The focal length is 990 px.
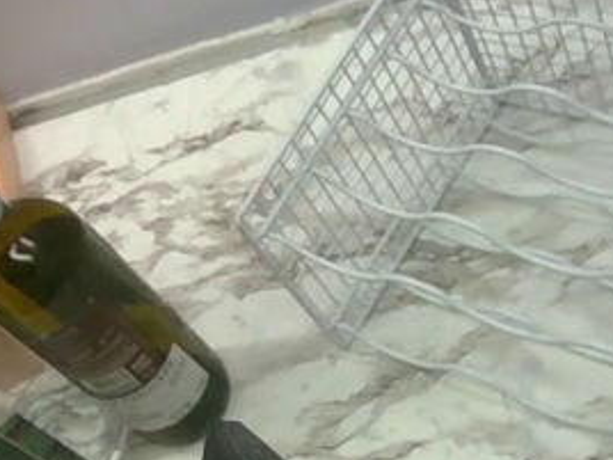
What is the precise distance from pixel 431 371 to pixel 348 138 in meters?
0.199

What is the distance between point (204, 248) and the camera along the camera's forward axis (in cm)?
72.7

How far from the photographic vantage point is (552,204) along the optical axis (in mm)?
635

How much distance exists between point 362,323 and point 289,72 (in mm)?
243

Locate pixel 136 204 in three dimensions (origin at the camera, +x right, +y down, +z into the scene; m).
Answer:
(-0.136, -0.020, 0.783)

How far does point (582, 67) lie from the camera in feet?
2.248

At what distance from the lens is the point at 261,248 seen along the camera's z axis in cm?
65.2

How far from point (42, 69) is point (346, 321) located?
0.420 metres

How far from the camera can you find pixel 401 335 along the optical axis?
623mm

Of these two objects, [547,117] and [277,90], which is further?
[277,90]

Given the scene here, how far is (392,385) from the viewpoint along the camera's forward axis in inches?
23.88

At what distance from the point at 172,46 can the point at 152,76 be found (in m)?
0.031

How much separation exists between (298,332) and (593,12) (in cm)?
28.1

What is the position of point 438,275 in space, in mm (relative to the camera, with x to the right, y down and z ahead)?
(76, 29, 638)

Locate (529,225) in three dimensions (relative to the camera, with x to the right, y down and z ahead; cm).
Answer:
(12.7, -0.1, 63.2)

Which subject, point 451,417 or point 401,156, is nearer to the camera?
point 451,417

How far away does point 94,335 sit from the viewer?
1.738 feet

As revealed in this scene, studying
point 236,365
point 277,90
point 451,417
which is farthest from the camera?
point 277,90

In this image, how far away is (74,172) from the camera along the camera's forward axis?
0.836 metres

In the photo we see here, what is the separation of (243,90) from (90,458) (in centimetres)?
33.0

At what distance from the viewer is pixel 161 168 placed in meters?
0.794

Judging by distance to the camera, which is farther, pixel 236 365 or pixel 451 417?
pixel 236 365

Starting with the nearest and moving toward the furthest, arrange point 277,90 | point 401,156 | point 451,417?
point 451,417
point 401,156
point 277,90
